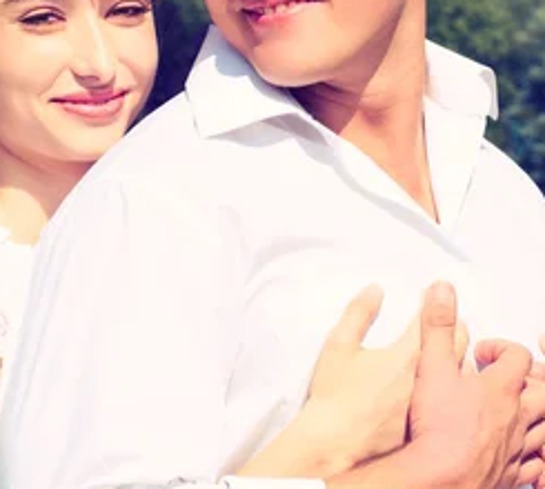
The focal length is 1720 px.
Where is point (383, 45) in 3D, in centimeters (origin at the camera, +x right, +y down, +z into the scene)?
(14, -24, 210)

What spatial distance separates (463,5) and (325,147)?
143ft

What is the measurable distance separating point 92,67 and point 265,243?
657 mm

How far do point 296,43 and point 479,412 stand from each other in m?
0.46

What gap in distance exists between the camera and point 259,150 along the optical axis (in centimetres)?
191

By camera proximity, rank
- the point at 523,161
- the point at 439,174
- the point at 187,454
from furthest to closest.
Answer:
the point at 523,161
the point at 439,174
the point at 187,454

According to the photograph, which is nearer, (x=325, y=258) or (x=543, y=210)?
(x=325, y=258)

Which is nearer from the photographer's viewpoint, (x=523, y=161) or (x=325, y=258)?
(x=325, y=258)

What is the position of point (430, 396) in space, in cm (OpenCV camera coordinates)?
(17, 16, 185)

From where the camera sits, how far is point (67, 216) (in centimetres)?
181

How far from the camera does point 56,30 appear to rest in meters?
2.44

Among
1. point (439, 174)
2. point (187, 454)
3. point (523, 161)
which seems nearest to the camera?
point (187, 454)

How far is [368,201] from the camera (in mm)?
1956

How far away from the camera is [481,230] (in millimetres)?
2139

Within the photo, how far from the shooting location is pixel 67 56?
7.91 feet

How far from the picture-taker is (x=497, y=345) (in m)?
1.96

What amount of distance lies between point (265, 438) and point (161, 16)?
12561mm

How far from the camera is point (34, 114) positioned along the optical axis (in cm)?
241

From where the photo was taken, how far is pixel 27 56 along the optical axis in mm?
2407

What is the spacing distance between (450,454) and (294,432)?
0.54 feet

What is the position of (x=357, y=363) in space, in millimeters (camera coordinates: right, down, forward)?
(90, 126, 1836)

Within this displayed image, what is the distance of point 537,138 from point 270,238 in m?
43.2

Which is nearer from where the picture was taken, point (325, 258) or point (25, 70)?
point (325, 258)
